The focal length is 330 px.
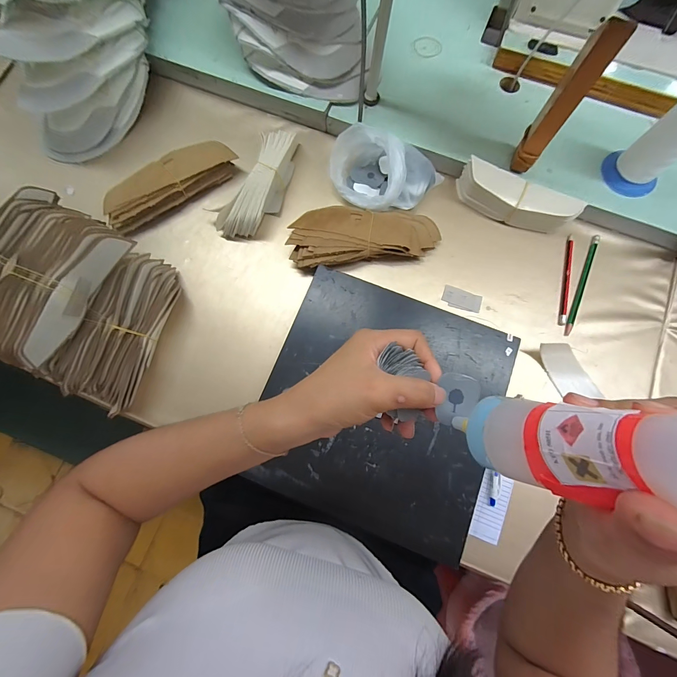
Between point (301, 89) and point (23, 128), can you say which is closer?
point (301, 89)

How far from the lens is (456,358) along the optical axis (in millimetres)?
443

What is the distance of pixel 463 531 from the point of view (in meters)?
0.397

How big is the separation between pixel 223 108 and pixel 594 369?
70.6 centimetres

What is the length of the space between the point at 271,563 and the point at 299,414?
13.5 cm

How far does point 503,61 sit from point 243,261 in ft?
1.753

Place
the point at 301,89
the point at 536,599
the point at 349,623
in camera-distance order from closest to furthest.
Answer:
the point at 349,623 → the point at 536,599 → the point at 301,89

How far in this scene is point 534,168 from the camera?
0.501 m

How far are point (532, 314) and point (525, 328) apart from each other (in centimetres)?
2.8

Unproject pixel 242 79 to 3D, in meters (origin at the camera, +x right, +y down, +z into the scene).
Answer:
(-0.155, -0.418, 0.528)

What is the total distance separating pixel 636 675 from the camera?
673mm

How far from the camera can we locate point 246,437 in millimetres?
237

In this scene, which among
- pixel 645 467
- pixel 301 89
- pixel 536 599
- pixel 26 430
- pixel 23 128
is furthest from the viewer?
pixel 26 430

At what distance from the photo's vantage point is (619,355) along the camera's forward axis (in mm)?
470

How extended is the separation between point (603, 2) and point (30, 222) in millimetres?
834

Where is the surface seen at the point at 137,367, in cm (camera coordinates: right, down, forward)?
(-26.1, 3.8, 42.6)

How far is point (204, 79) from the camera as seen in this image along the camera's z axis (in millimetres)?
543

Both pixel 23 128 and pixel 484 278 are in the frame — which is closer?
pixel 484 278

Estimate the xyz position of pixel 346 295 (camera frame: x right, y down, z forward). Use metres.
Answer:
(0.012, -0.061, 0.462)

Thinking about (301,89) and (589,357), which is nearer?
(589,357)

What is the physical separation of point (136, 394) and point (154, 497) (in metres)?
0.226

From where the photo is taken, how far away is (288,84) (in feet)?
1.687

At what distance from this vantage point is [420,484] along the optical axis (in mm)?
410
